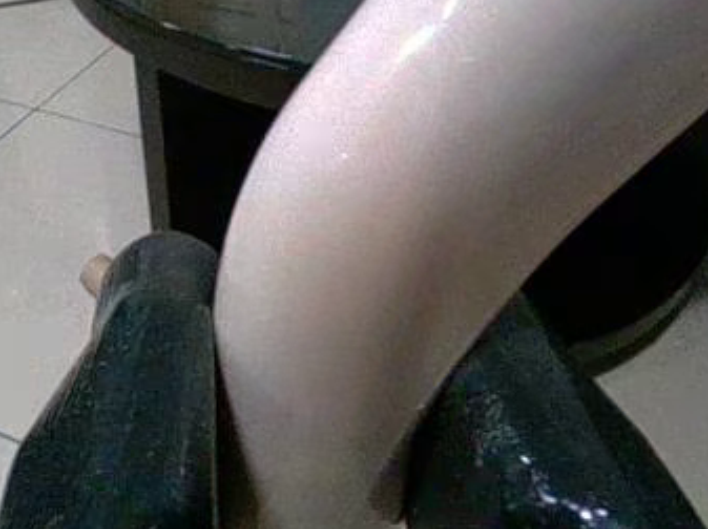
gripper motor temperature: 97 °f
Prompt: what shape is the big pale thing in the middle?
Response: it's a long, smooth, curved shape that bends toward the upper right.

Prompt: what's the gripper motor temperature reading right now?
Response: 97 °f

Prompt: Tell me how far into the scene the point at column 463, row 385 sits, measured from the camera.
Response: 6.9 cm.

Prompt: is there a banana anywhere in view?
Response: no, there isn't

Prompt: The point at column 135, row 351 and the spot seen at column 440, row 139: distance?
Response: 2.7 cm.

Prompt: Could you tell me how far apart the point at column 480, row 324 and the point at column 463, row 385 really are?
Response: 0.5 cm.

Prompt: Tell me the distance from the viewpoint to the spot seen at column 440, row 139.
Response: 5.8 cm.

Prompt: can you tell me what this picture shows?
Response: a close-up of a smooth, pale, curved object between two dark gripper fingers, with a black rounded piece of something behind it and light floor tiles around.

